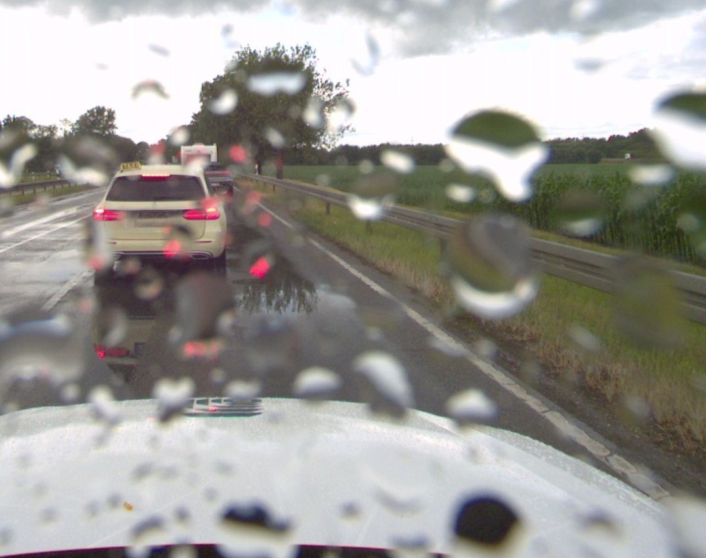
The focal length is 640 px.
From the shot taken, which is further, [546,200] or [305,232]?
[546,200]

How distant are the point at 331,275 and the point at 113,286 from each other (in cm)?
284

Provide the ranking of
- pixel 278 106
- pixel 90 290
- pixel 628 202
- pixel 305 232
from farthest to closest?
pixel 278 106 > pixel 628 202 > pixel 305 232 > pixel 90 290

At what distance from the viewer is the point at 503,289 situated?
24.5 ft

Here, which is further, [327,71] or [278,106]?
[327,71]

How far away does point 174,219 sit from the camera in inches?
304

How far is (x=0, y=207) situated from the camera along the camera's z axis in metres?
20.7

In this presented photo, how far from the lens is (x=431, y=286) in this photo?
25.2 feet

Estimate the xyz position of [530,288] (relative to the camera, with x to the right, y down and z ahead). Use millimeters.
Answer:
(1858, 50, 7893)

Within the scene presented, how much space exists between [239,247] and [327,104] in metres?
42.0

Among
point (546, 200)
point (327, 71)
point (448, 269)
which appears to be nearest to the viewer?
point (448, 269)

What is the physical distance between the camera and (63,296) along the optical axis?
7.00m

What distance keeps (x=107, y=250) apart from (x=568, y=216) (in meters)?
16.9

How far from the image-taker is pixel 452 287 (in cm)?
749

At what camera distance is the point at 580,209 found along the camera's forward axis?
2058cm

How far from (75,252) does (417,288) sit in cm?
411

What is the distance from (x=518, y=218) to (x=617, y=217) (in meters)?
6.10

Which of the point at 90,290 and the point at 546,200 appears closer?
the point at 90,290

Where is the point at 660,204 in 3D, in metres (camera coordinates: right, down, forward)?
(7.04, -1.90, 17.32)

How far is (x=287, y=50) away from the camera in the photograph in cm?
5035

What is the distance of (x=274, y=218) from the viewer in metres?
16.9

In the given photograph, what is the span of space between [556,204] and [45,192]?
23.0m

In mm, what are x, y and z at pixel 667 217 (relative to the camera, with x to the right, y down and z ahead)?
(7115, -1573, 17224)
